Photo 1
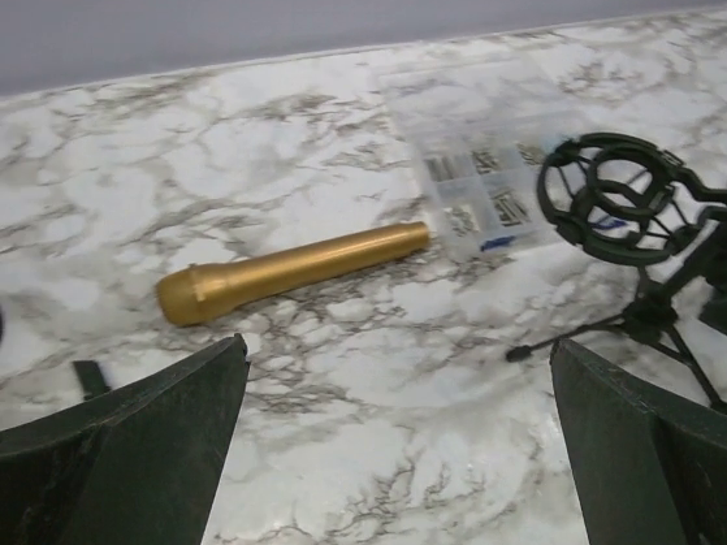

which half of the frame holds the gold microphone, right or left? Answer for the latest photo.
Left

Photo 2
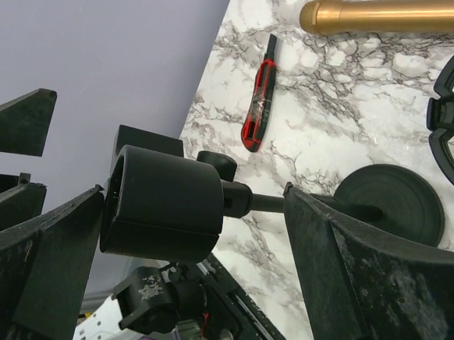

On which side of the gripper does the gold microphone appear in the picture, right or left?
Right

